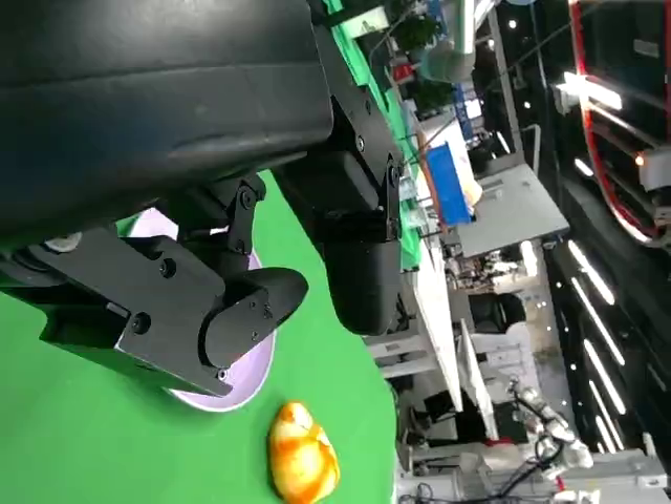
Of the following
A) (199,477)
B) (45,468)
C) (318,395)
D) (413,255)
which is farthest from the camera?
(413,255)

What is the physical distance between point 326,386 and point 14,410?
1.324 ft

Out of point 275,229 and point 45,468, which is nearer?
point 45,468

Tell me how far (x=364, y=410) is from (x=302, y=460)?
0.28m

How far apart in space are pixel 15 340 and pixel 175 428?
0.13 m

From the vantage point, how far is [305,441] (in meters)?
0.43

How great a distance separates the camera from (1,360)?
8.57 inches

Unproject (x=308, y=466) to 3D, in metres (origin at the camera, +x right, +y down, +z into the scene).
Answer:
(-0.032, 0.214, 0.411)

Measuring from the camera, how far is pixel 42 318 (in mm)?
245

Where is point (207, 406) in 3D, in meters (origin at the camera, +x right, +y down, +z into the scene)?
(-0.105, 0.121, 0.324)

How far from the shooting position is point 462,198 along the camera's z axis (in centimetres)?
114.8

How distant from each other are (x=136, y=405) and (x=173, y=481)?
6.4 cm

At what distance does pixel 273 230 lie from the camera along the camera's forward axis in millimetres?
558

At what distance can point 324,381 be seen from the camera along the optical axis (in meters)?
0.57

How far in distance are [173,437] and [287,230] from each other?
34.1 centimetres

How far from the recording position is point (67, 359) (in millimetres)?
251

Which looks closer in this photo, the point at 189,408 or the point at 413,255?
the point at 189,408

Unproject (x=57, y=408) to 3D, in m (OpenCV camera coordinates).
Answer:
(-0.165, 0.090, 0.237)

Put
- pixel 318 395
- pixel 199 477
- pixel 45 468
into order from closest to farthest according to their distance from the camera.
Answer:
pixel 45 468
pixel 199 477
pixel 318 395

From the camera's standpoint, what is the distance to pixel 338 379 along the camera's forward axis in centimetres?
61.7

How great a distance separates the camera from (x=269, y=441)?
417 millimetres

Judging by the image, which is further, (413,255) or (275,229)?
(413,255)

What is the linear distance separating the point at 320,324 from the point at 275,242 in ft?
0.49
